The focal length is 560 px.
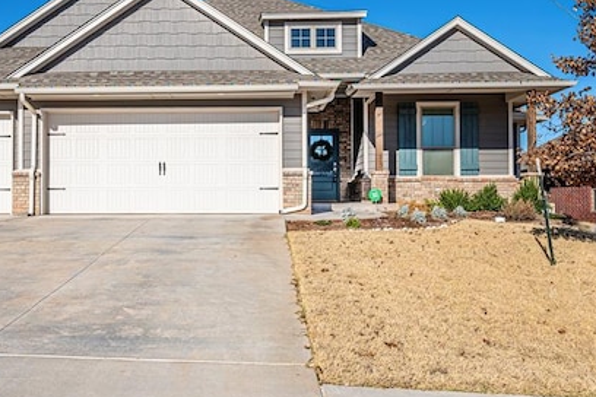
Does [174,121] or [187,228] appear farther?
[174,121]

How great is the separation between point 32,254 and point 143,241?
183 centimetres

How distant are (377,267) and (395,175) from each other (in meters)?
9.22

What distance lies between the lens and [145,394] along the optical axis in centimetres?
394

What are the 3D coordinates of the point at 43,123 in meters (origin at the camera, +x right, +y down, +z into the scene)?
(-6.11, -1.80, 12.89)

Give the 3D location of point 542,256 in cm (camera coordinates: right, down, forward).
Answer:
(368, 87, 878)

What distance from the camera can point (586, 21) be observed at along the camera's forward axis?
9559 mm

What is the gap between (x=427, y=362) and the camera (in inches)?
191

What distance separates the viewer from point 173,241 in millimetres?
9535

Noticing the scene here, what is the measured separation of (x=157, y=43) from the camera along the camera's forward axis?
1375 cm

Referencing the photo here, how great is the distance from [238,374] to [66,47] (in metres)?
11.7

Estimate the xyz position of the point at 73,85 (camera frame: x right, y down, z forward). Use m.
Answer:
(-5.13, -2.59, 12.34)

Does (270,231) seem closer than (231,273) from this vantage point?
No

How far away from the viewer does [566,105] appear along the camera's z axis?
943cm

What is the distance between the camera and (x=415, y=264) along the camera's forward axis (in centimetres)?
802

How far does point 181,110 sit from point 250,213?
2960 mm

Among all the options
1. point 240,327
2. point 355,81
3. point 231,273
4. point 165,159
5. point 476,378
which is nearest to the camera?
point 476,378

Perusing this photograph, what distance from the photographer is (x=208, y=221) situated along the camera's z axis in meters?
12.0

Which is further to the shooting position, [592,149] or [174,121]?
[174,121]

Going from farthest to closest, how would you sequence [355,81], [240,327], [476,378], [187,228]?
[355,81]
[187,228]
[240,327]
[476,378]

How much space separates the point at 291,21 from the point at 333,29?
4.76 feet

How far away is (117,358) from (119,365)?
168 mm

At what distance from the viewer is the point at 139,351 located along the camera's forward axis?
4.82 metres
